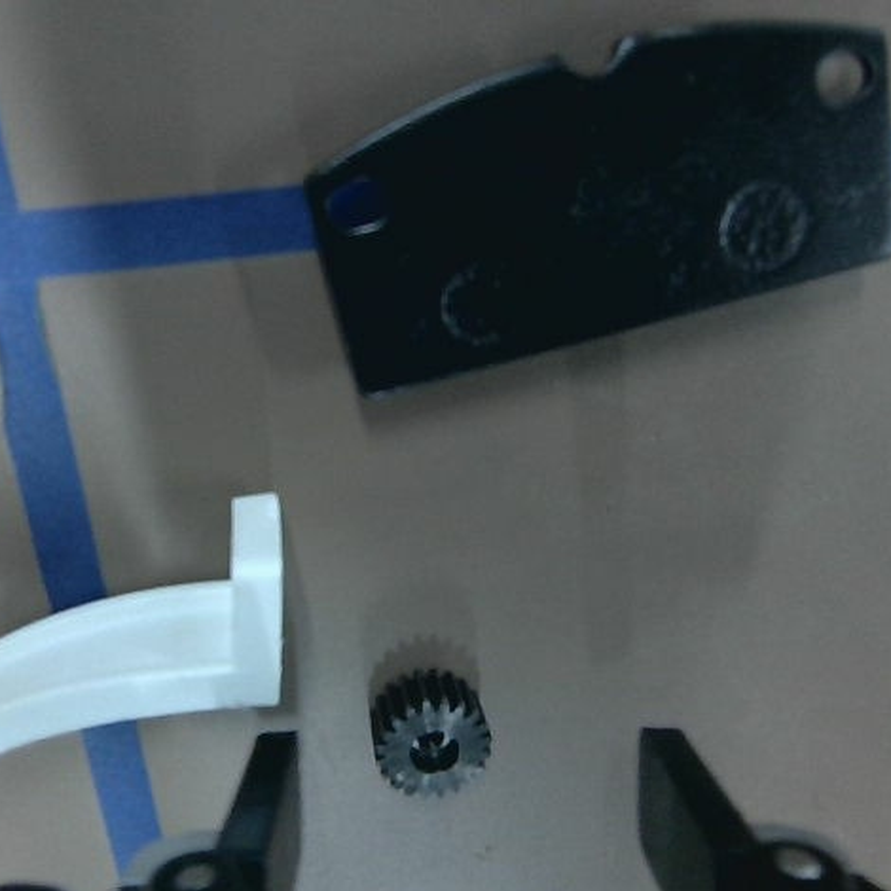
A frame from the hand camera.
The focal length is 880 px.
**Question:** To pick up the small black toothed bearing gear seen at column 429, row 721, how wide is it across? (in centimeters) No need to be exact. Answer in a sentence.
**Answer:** A grasp on the small black toothed bearing gear seen at column 429, row 721 requires a jaw opening of about 2 centimeters.

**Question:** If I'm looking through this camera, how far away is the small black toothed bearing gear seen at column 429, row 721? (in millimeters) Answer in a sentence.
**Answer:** From where the picture was taken, the small black toothed bearing gear seen at column 429, row 721 is about 158 millimeters away.

